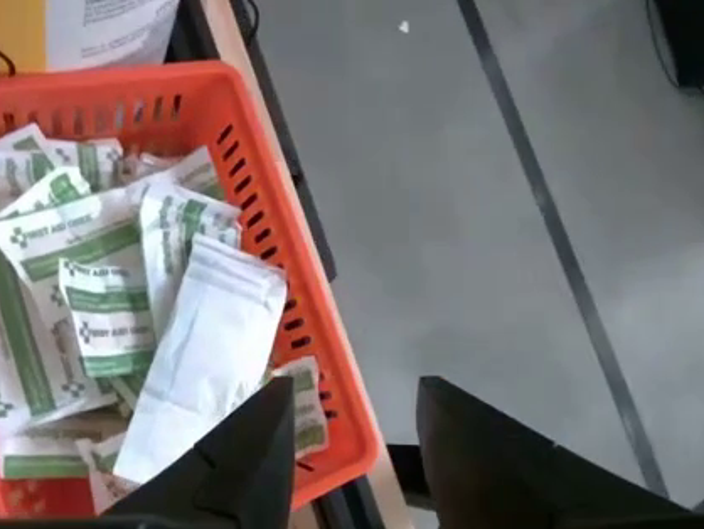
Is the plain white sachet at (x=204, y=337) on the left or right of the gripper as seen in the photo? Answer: Hmm, left.
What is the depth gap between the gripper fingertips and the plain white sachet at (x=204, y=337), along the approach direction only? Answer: That'd be 57 millimeters.
